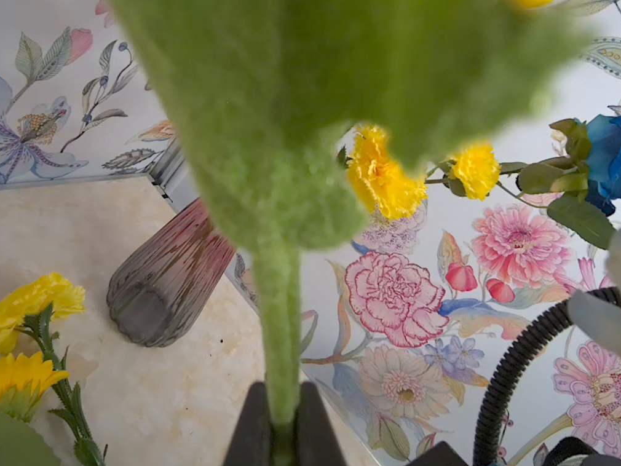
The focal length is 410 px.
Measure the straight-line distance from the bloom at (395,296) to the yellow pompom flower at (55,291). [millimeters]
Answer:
481
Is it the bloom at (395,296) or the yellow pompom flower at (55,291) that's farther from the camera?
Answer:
bloom
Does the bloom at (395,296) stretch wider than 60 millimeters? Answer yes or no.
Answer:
Yes
